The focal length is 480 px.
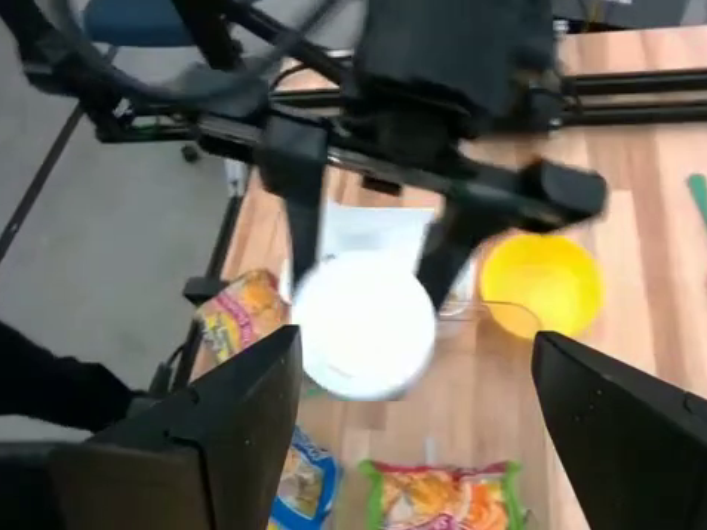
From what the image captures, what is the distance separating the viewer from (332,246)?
594mm

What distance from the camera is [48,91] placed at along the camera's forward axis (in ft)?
2.297

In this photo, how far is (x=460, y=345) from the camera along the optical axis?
1.674ft

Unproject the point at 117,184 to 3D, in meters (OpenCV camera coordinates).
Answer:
(-0.952, -0.327, 1.984)

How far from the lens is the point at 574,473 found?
86 mm

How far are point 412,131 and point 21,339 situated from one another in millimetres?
951

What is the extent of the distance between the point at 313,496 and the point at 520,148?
1.570 ft

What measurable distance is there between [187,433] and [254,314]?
483 mm

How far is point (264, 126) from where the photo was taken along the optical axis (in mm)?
194

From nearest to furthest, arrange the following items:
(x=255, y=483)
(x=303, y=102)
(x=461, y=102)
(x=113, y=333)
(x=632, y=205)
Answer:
(x=255, y=483) → (x=461, y=102) → (x=632, y=205) → (x=303, y=102) → (x=113, y=333)

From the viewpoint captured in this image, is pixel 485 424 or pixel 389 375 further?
pixel 485 424

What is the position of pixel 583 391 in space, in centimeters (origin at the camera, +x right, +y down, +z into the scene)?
(4.0, 2.2, 8.2)

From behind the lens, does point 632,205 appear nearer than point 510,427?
No

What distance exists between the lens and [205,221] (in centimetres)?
179.4

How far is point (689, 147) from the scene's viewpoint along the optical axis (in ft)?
1.849

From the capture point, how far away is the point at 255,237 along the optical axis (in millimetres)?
642

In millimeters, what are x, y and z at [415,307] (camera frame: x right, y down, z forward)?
(20, 13, 149)

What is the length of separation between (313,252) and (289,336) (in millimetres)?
101

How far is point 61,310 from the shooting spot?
173.0 centimetres

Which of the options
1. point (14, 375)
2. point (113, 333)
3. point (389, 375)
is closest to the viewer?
point (389, 375)

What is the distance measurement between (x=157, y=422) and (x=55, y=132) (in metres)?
2.602

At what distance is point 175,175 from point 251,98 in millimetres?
1897

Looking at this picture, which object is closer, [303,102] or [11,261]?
[303,102]
